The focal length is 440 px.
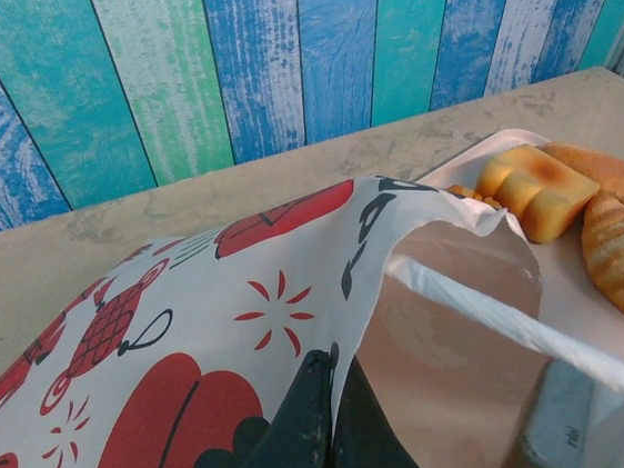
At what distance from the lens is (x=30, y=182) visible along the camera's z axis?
1.488 ft

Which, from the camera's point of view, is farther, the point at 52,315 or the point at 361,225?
the point at 52,315

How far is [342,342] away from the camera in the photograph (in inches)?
3.48

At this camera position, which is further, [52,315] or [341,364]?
[52,315]

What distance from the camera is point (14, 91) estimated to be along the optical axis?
0.40 metres

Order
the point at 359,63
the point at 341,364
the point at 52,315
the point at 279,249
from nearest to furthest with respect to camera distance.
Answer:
1. the point at 341,364
2. the point at 279,249
3. the point at 52,315
4. the point at 359,63

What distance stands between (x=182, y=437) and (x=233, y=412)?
0.053ft

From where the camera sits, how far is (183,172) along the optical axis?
20.34 inches

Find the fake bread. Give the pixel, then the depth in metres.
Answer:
(531, 182), 0.400 metres

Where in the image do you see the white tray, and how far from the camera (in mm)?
(502,139), 520 mm

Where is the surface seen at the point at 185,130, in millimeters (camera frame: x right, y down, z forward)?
(-140, -115, 484)

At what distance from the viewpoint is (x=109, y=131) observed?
451 millimetres

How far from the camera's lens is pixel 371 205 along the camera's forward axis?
0.349ft

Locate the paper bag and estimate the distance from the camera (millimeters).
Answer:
(249,277), 137 millimeters

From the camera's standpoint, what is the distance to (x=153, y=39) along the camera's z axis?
41.1cm

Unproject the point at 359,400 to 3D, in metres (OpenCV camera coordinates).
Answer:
(0.008, 0.027, 0.070)

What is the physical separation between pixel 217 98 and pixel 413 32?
0.25m

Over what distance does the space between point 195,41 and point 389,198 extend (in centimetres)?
39.7

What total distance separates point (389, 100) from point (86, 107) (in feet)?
1.17

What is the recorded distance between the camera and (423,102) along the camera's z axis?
1.940 feet
